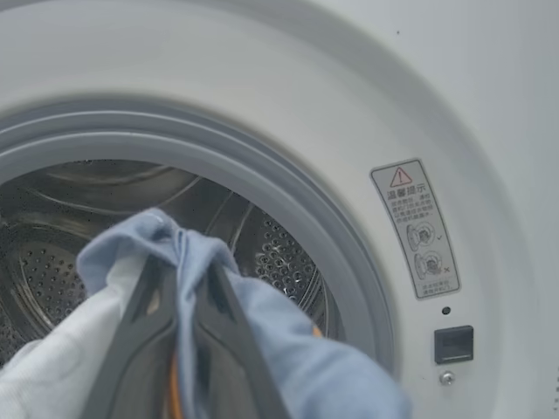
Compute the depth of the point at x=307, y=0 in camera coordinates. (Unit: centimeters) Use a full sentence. The camera is separated from the point at x=307, y=0 by 20 centimeters.
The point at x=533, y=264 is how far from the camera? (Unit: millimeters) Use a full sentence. The point at x=533, y=264 appears at a camera distance of 244 millimeters.
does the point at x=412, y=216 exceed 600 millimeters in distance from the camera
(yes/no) No.
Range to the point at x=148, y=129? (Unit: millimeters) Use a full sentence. The point at x=148, y=129 has a depth from the camera of 211 millimeters.
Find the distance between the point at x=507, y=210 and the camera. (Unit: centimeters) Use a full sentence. The point at x=507, y=210 has a depth from the camera of 24 centimeters.
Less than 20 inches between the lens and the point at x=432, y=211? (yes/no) Yes.
